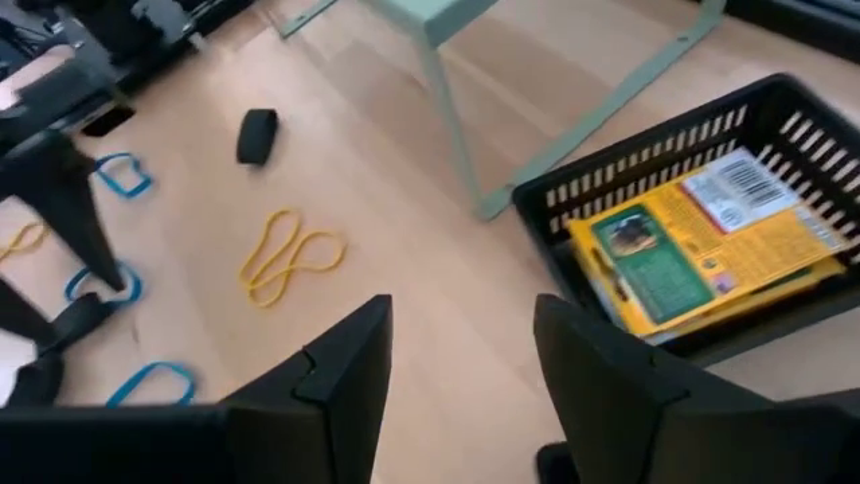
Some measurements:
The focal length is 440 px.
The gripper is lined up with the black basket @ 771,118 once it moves 17.2 cm to the right and 3.5 cm up.
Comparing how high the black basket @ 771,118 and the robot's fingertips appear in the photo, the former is higher.
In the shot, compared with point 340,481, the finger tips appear higher.
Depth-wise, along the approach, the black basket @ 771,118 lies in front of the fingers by 14.2 cm.
